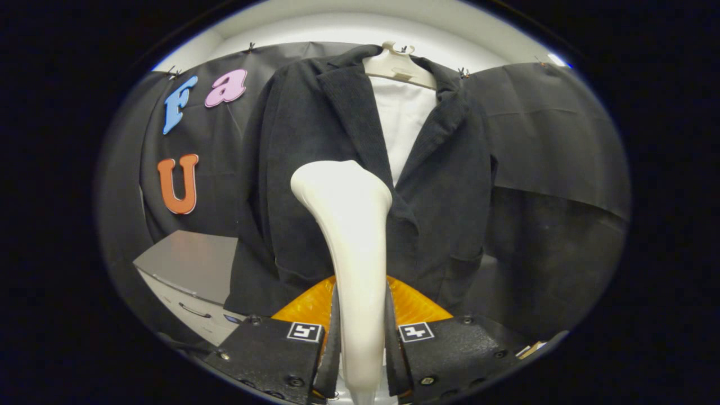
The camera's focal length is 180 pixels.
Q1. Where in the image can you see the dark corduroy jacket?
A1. column 300, row 131

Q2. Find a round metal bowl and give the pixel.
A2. I don't see any round metal bowl in this image.

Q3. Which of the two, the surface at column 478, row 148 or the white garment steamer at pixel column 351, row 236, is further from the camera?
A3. The surface at column 478, row 148

